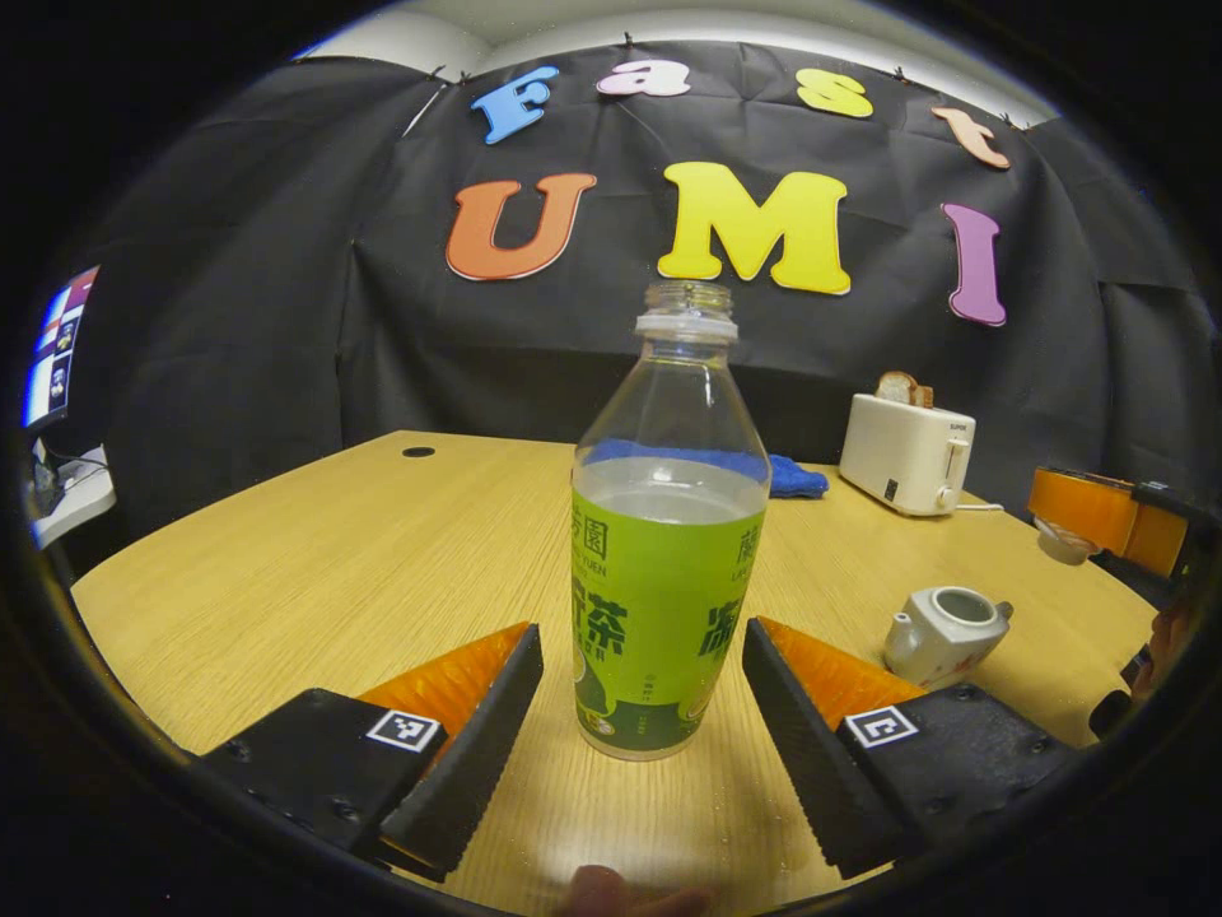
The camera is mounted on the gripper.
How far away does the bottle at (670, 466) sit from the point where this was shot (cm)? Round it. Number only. 10
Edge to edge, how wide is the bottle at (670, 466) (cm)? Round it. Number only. 5
